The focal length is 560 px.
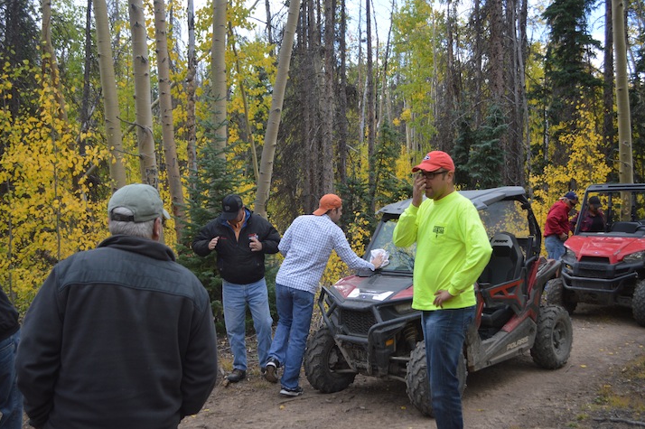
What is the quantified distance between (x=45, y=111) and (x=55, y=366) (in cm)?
833

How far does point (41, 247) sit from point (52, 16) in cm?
894

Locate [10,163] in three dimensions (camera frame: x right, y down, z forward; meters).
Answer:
(-5.51, -0.89, 9.87)

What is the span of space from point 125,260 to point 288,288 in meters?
3.66

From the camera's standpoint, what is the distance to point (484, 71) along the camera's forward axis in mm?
16857

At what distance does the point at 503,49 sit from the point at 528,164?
9.32 metres

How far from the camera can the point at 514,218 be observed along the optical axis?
653 centimetres

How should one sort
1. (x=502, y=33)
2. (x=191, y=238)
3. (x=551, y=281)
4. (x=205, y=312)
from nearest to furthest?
(x=205, y=312) < (x=191, y=238) < (x=551, y=281) < (x=502, y=33)

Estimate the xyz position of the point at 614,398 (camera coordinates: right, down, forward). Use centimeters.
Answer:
(280, 176, 534)

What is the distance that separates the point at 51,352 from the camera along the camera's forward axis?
2207 mm

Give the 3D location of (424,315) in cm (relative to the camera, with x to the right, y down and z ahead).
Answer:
(73, 73, 401)

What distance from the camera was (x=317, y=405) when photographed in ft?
18.1

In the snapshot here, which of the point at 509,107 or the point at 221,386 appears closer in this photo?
the point at 221,386

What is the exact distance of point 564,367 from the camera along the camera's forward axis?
662cm

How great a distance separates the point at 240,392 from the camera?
6101 mm

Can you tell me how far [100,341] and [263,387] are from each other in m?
4.26

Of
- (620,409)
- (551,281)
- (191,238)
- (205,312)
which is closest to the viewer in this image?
(205,312)

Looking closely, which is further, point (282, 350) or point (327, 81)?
point (327, 81)

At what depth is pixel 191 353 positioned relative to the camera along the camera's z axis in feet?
7.97

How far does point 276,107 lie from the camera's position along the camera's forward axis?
9.14 m

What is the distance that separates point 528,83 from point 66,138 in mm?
25622

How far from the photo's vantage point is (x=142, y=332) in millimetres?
2241

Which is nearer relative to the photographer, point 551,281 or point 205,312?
point 205,312
